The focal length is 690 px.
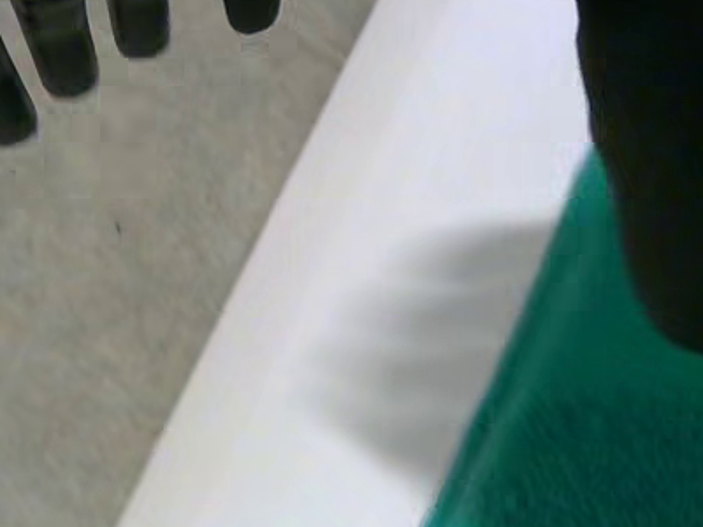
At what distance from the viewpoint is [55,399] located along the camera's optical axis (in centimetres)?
48.2

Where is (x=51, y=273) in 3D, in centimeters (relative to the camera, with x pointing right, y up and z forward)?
(-21.8, -0.7, 48.1)

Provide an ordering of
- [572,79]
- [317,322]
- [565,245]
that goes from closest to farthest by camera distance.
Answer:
[565,245] < [572,79] < [317,322]

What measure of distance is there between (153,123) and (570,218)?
37.5cm

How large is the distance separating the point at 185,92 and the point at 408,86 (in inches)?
7.81

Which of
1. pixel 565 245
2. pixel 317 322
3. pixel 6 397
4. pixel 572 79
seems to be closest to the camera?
pixel 565 245

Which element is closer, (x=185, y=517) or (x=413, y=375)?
(x=413, y=375)

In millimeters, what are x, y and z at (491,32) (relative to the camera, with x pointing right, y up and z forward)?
(65, 109, 339)

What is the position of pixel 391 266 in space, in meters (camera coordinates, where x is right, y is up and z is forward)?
(0.017, -0.001, 0.308)

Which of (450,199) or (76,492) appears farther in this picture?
(76,492)

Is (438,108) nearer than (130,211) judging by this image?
Yes

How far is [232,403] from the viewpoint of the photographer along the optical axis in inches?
15.87

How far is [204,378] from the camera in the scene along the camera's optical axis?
0.484 m

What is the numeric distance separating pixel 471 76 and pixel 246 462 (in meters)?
0.216

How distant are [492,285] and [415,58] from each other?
0.226 m

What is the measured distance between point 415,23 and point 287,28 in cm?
13.7

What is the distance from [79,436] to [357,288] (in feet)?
0.936

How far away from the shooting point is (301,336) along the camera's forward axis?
359mm

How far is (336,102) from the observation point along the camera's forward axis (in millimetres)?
534

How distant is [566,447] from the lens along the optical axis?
16.8 centimetres

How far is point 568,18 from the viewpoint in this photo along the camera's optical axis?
0.283 metres

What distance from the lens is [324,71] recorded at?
564 millimetres

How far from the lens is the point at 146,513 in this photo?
44.8 cm
